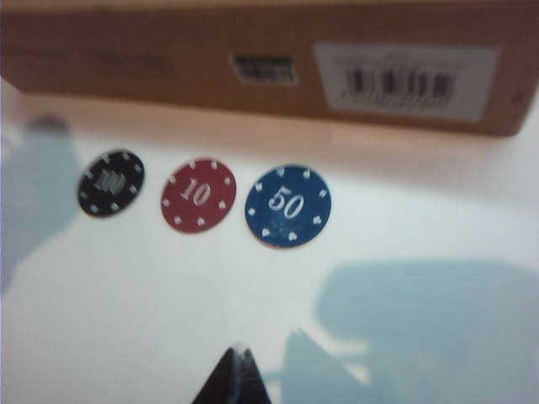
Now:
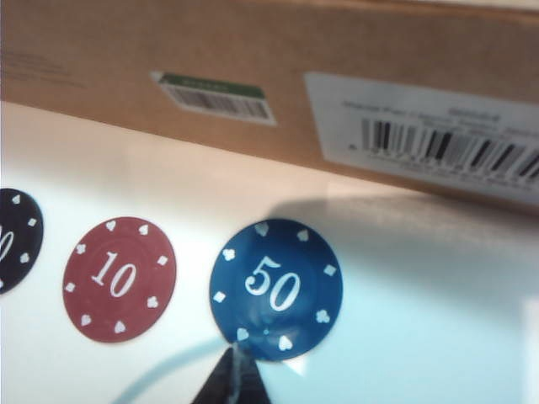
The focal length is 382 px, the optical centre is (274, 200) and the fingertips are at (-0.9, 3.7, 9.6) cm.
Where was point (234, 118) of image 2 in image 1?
[274, 85]
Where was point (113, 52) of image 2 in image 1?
[210, 46]
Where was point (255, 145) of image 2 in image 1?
[284, 107]
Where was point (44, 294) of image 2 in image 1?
[147, 208]
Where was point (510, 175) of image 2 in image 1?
[430, 98]
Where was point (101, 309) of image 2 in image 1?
[187, 212]
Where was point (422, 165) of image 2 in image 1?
[384, 101]
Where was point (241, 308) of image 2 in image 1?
[265, 217]
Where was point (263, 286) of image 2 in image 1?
[280, 204]
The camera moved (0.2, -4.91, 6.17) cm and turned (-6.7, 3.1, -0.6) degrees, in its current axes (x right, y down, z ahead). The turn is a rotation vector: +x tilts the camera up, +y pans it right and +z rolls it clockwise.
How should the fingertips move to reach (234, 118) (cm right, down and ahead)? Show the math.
In image 1: (274, 85)
Lens distortion: small
With the camera's turn undone = (274, 85) rotated by (6.7, -3.1, 0.6) degrees = (254, 34)
Disparity in y = 34 − 118 = -84 px
Pixels from centre = 34 − 200 = -166 px
Depth = (focal length × move down − pixels from centre × move ahead) ÷ disparity = (382 × (-4.91) − (-166) × 6.17) ÷ (-84) = (-1875.62 − (-1024.22)) ÷ (-84) = -851.4 ÷ (-84) = 10.1 cm
Right of the camera = (x − centre x) × depth ÷ focal length = (234 − 274) × 10.1 ÷ 382 = -1.1 cm
Down from the camera = (y − centre y) × depth ÷ focal length = (118 − 200) × 10.1 ÷ 382 = -2.2 cm
Offset = (right, down, depth) − fingertips = (-1.1, -2.2, 10.1) − (-0.9, 3.7, 9.6) = (-0.2, -5.9, 0.5) cm
Between the fingers? no
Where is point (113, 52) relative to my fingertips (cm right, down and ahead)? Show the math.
In image 1: (210, 46)
Lens distortion: small
With the camera's turn undone = (210, 46) rotated by (6.7, -3.1, 0.6) degrees = (186, -12)
Disparity in x = 186 − 113 = 73 px
Pixels from centre = 186 − 274 = -88 px
Depth = (focal length × move right − pixels from centre × move ahead) ÷ disparity = (382 × 0.2 − (-88) × 6.17) ÷ 73 = (76.4 − (-542.96)) ÷ 73 = 619.36 ÷ 73 = 8.5 cm
Right of the camera = (x − centre x) × depth ÷ focal length = (113 − 274) × 8.5 ÷ 382 = -3.6 cm
Down from the camera = (y − centre y) × depth ÷ focal length = (52 − 200) × 8.5 ÷ 382 = -3.3 cm
Offset = (right, down, depth) − fingertips = (-3.6, -3.3, 8.5) − (-0.9, 3.7, 9.6) = (-2.7, -7.0, -1.1) cm
Between the fingers? no
